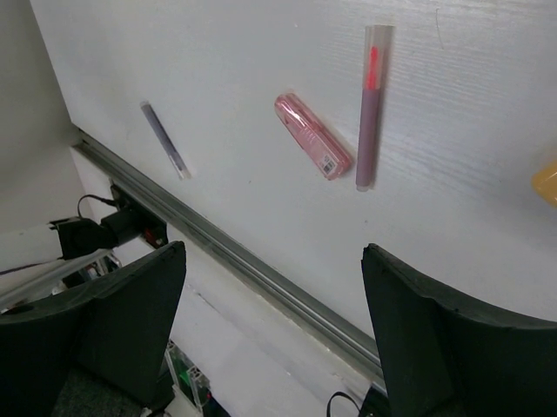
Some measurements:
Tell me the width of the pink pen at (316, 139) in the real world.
My estimate is 2.5 cm.
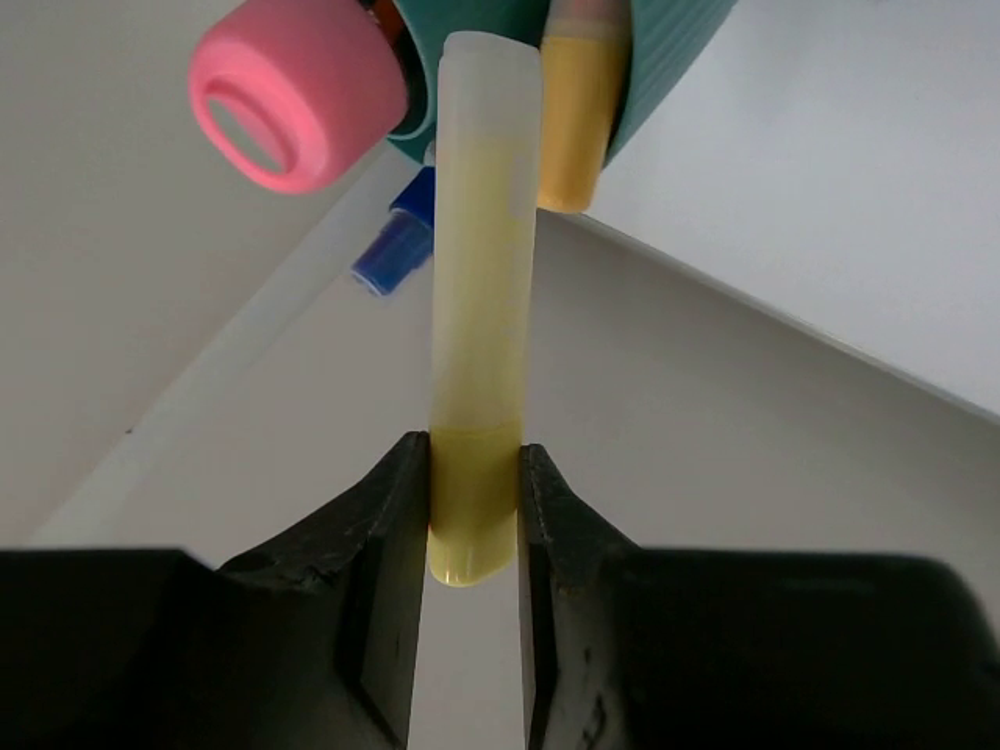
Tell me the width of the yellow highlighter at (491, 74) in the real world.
My estimate is 2.0 cm.
